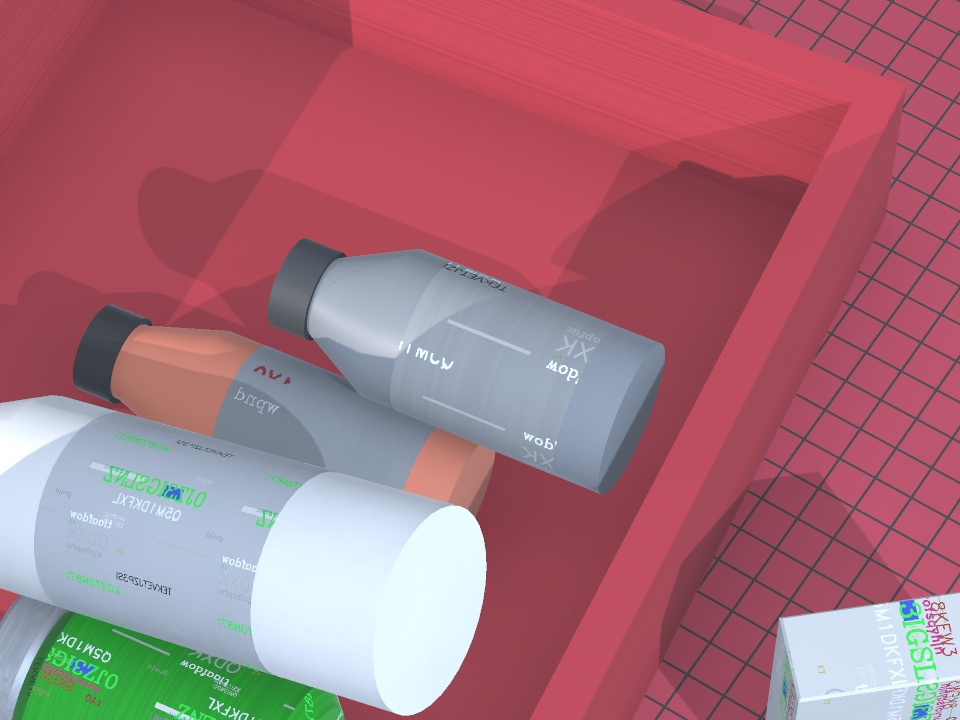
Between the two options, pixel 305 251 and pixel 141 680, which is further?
pixel 305 251

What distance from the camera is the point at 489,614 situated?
0.993 metres

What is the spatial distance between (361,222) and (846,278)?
0.551 feet

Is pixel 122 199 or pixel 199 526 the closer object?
pixel 199 526

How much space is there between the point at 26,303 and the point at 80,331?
22 mm

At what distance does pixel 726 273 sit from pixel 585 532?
11.2 cm

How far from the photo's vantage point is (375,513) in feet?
2.793

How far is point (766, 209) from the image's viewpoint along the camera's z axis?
3.528 ft

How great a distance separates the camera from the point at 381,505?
2.804 feet

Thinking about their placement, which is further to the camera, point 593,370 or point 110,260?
point 110,260

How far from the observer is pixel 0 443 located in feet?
2.956

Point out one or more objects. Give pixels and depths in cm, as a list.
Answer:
- bottle (272,406): 98.7 cm

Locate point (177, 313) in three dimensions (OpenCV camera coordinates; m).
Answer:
(-0.103, -0.016, 1.057)

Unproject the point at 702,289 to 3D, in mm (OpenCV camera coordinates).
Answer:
(76, -24, 1058)

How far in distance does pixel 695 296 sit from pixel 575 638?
0.187m

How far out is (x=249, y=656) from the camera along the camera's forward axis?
867mm

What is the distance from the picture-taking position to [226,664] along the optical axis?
91.8 centimetres

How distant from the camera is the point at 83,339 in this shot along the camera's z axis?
1.010m
